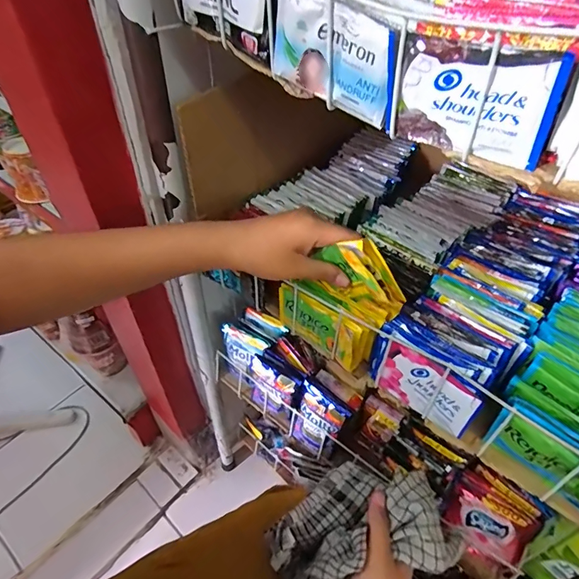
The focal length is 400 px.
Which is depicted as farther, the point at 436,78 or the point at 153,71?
the point at 153,71

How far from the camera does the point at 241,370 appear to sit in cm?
63.1

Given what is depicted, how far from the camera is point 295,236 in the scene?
13.45 inches

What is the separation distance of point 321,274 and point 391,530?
241 mm

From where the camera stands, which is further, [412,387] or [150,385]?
[150,385]

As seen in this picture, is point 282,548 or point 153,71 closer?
point 153,71

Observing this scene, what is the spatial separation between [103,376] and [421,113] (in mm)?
926

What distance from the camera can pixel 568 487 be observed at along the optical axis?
303 mm

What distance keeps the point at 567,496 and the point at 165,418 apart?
29.71 inches

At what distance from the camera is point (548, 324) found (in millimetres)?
374

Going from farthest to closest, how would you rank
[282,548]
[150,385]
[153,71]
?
1. [150,385]
2. [282,548]
3. [153,71]

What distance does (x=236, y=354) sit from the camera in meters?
0.62

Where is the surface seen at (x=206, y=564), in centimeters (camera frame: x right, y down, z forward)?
(-9.1, 30.2, 46.5)

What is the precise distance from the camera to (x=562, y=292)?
40.3 cm

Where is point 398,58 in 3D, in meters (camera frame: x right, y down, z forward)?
(0.062, -0.131, 0.220)

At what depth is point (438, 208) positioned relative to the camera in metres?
0.50

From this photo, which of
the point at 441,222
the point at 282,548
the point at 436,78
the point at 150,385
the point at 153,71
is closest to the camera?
the point at 436,78

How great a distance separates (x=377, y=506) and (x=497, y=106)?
352mm

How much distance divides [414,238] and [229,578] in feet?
1.41

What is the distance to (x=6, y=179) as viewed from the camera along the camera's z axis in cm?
108.2

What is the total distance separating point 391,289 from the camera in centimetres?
32.7

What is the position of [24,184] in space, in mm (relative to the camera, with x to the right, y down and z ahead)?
(-590, -237, 911)

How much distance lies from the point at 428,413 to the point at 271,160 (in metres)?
0.34
